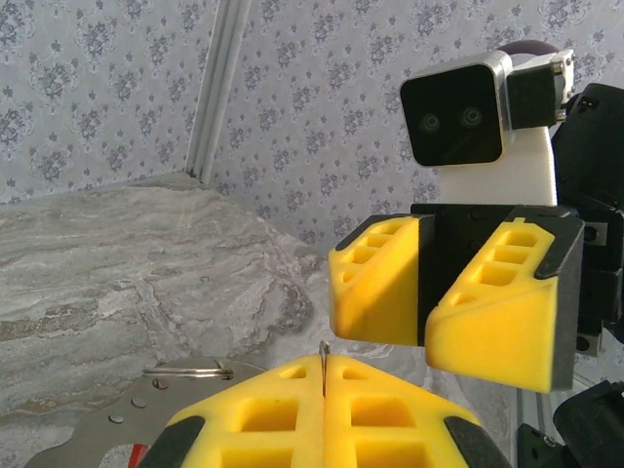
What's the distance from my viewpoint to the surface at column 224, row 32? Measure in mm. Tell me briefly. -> 745 millimetres, roughly.
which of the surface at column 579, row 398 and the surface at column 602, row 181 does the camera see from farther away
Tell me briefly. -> The surface at column 579, row 398 is further.
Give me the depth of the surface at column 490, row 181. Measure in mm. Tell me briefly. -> It's 168 millimetres away.
